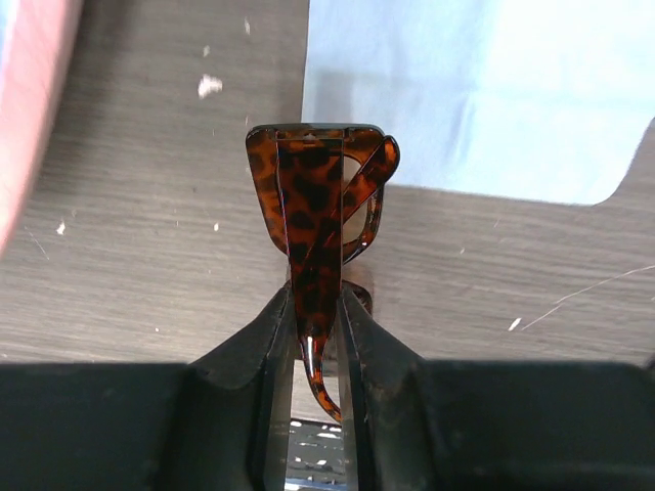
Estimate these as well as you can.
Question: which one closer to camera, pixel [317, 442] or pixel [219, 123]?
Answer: Pixel [219, 123].

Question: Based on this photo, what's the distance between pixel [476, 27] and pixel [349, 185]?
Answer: 0.08 meters.

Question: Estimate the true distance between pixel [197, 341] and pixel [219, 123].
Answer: 0.12 meters.

